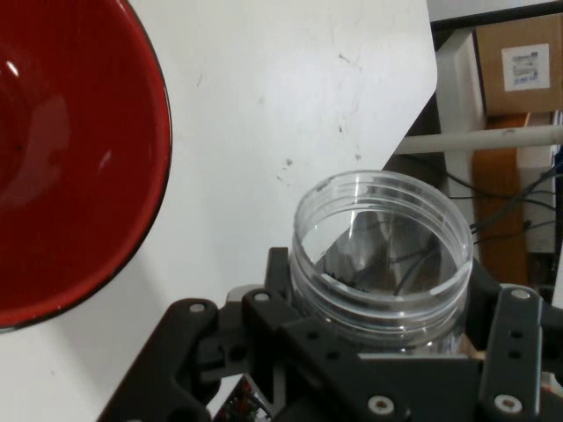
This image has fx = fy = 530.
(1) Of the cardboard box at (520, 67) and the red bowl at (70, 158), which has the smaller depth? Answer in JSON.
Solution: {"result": "red bowl"}
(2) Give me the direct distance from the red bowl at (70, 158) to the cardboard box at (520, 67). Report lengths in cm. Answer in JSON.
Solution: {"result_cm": 123.0}
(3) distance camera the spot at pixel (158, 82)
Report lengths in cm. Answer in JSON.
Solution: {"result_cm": 24.9}
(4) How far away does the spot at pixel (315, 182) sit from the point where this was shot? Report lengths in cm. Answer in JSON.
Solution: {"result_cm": 49.0}
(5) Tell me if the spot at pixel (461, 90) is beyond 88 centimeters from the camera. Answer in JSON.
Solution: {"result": true}
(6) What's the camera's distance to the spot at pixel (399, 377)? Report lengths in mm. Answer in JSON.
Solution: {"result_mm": 114}
